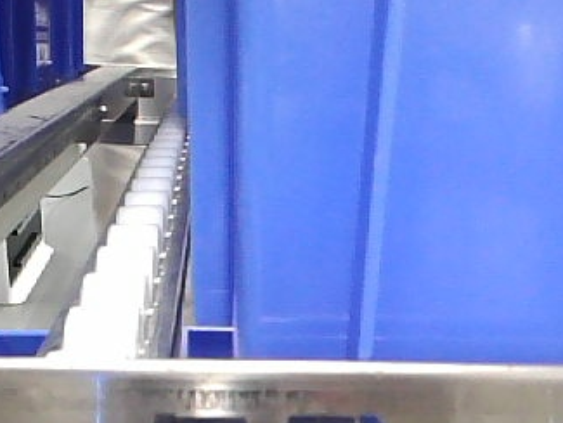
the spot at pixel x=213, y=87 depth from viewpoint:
8in
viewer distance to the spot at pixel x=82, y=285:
12in
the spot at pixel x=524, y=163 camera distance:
8in
